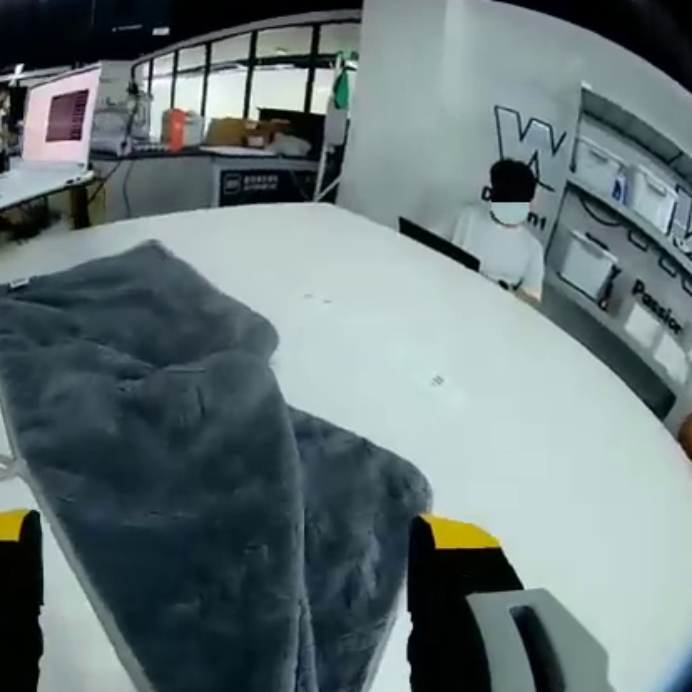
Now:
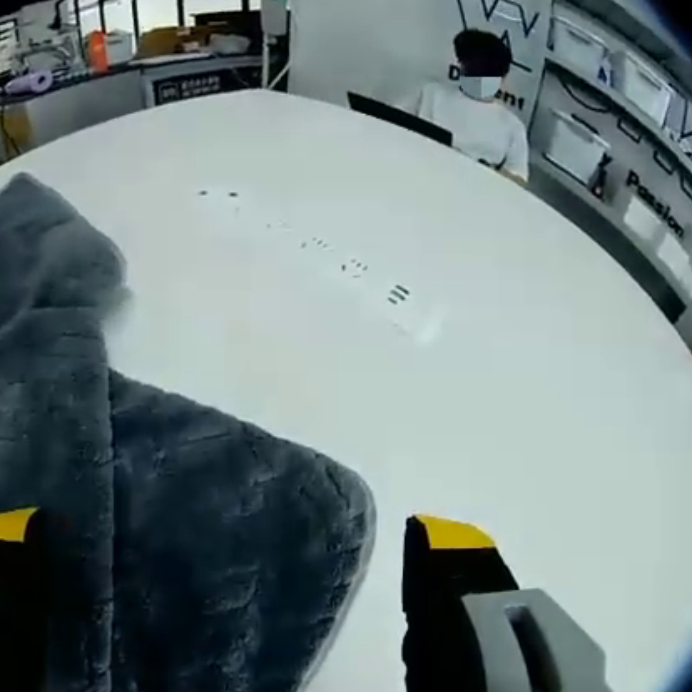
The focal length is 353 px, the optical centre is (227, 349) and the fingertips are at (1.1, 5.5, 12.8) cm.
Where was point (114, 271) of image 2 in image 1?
[273, 336]
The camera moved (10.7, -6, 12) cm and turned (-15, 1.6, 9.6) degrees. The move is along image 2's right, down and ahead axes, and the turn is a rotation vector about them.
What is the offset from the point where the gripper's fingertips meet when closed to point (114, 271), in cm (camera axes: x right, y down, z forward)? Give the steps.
In image 1: (273, 336)
Lens distortion: small
With the camera's turn undone = (273, 336) rotated by (15, -1.6, -9.6) degrees = (254, 234)
Disparity in x = 254 - 114 = 140 px
Pixels from centre = 254 - 227 = 27 px
Depth = (focal length * move right - pixels from centre * move ahead) / disparity = (353 * 10.7 - 27 * 12) / 140 = (3777.1 - 324) / 140 = 3453.1 / 140 = 24.7 cm
Right of the camera ~ -8.3 cm
Down from the camera ~ -5.8 cm
From the fingertips = (right, down, depth) - fingertips = (-8.3, -5.8, 24.7) - (1.1, 5.5, 12.8) = (-9.4, -11.3, 11.9) cm
Between the fingers? no
